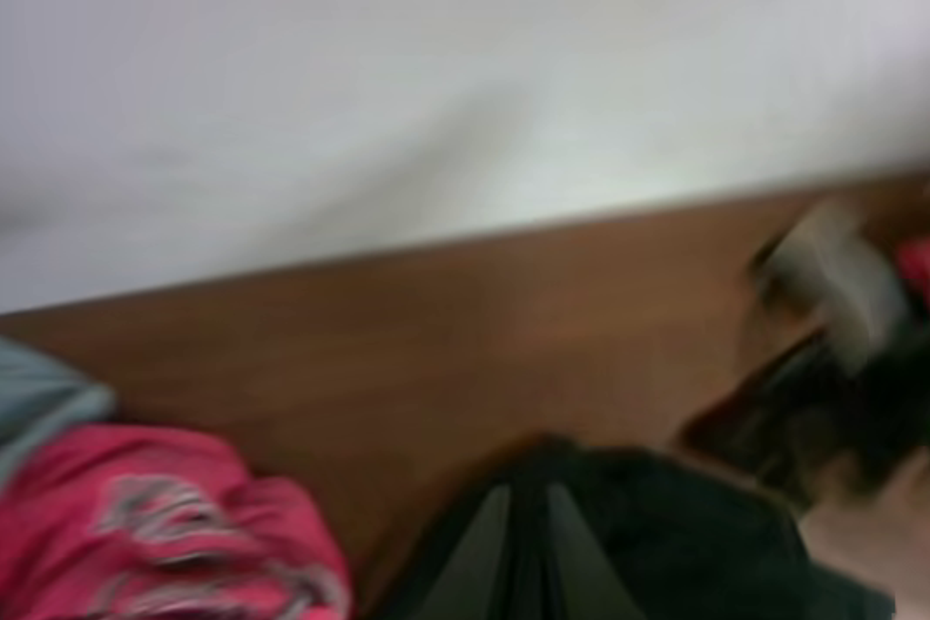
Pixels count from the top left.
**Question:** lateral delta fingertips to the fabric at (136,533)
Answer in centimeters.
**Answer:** 28.1 centimeters to the left.

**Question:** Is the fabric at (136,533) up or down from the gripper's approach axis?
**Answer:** Down.

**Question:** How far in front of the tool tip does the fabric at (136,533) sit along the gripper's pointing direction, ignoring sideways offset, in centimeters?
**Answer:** 21.5 centimeters.

